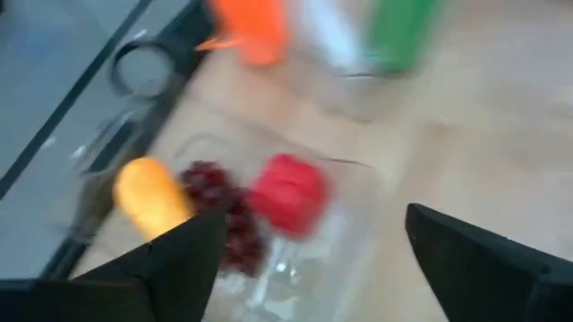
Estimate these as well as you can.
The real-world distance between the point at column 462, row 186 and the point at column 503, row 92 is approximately 14 cm.
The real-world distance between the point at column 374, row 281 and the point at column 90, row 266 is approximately 31 cm.
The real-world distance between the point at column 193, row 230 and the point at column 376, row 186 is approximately 28 cm.
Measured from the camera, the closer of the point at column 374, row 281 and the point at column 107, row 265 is the point at column 107, row 265.
